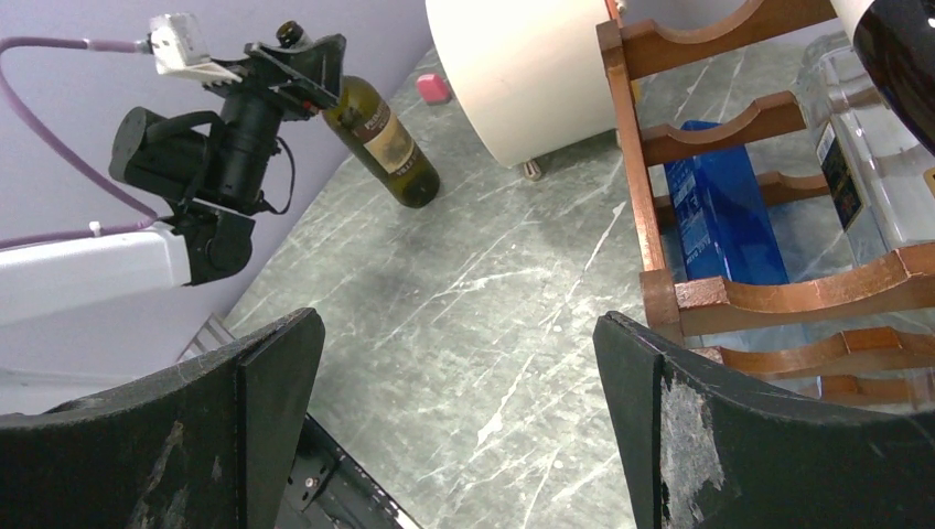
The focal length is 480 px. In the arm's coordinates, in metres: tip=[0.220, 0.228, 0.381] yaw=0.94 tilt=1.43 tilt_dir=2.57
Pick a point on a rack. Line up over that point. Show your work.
Rack: pixel (712, 305)
Where the gripper would land: (632, 476)
Gap right in the image ≈ 0.082 m
Gap up in the image ≈ 0.039 m
Image right, in the arm's axes = (cos(yaw), sin(yaw)) = (cos(0.94), sin(0.94)) = (0.590, 0.808)
Image up, in the arm's axes = (-sin(yaw), cos(yaw)) = (-0.808, 0.590)
Move = gap right × image right + gap up × image up = 0.082 × (0.590, 0.808) + 0.039 × (-0.808, 0.590) = (0.017, 0.089) m
New position = tip + move = (0.220, 0.228) + (0.017, 0.089) = (0.237, 0.317) m
Length of the move = √(0.017² + 0.089²) = 0.091 m
Lined up to begin with (within 0.02 m)? 0.091 ≥ 0.02, so no
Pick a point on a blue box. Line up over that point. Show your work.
Blue box: pixel (726, 228)
Where the gripper would land: (632, 476)
Gap right in the image ≈ 0.124 m
Gap up in the image ≈ 0.182 m
Image right, in the arm's axes = (cos(yaw), sin(yaw)) = (cos(0.94), sin(0.94)) = (0.590, 0.808)
Image up, in the arm's axes = (-sin(yaw), cos(yaw)) = (-0.808, 0.590)
Move = gap right × image right + gap up × image up = 0.124 × (0.590, 0.808) + 0.182 × (-0.808, 0.590) = (-0.074, 0.208) m
New position = tip + move = (0.220, 0.228) + (-0.074, 0.208) = (0.146, 0.436) m
Length of the move = √((-0.074)² + 0.208²) = 0.221 m
Lined up to begin with (within 0.02 m)? 0.221 ≥ 0.02, so no
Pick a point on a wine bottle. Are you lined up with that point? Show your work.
Wine bottle: pixel (888, 24)
Where the gripper would land: (632, 476)
Gap right in the image ≈ 0.191 m
Gap up in the image ≈ 0.159 m
Image right, in the arm's axes = (cos(yaw), sin(yaw)) = (cos(0.94), sin(0.94)) = (0.590, 0.808)
Image up, in the arm's axes = (-sin(yaw), cos(yaw)) = (-0.808, 0.590)
Move = gap right × image right + gap up × image up = 0.191 × (0.590, 0.808) + 0.159 × (-0.808, 0.590) = (-0.016, 0.248) m
New position = tip + move = (0.220, 0.228) + (-0.016, 0.248) = (0.204, 0.476) m
Length of the move = √((-0.016)² + 0.248²) = 0.249 m
Lined up (within 0.02 m)? 0.249 ≥ 0.02, so no
